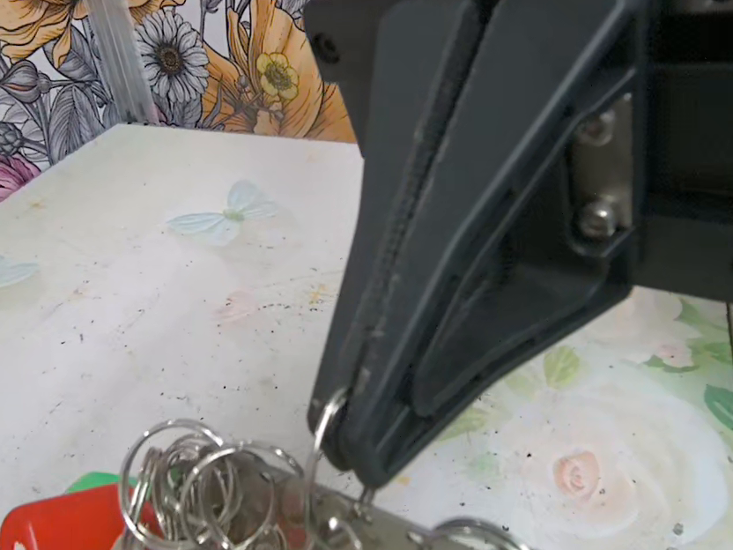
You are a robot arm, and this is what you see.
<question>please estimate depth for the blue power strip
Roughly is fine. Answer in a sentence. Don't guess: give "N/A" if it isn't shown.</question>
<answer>N/A</answer>
<question>At which pixel can you see a red plastic tag, and how far away, in cm? Don't guess: give "N/A" if it isn't shown.</question>
<answer>(x=65, y=542), 13 cm</answer>
